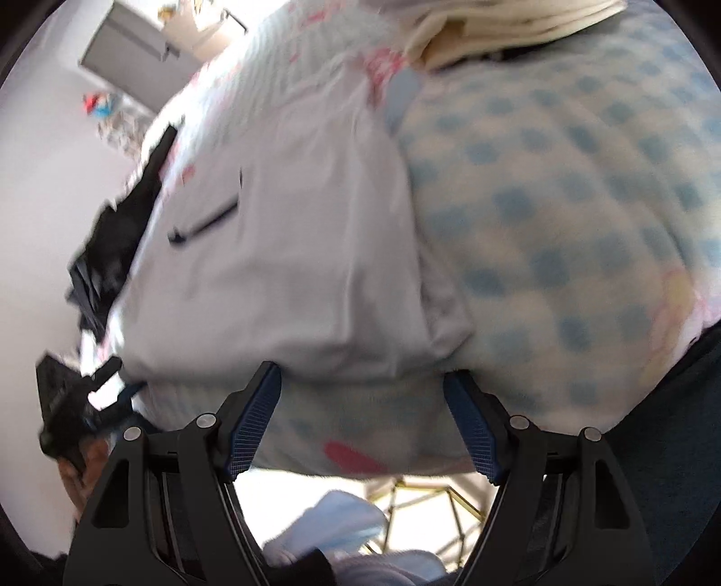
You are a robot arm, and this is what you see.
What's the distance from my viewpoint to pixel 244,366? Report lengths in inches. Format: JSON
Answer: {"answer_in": 5.2}
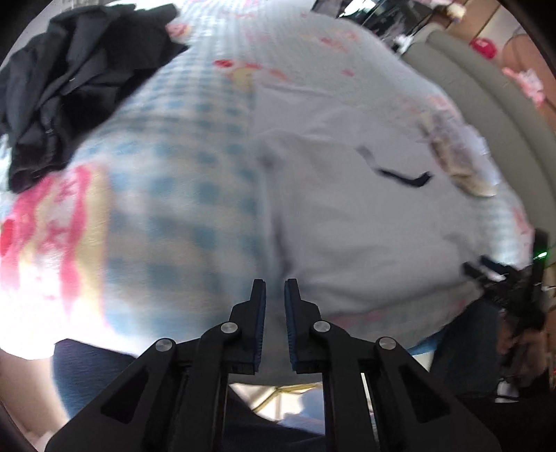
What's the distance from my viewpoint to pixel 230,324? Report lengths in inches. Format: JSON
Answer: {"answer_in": 3.0}
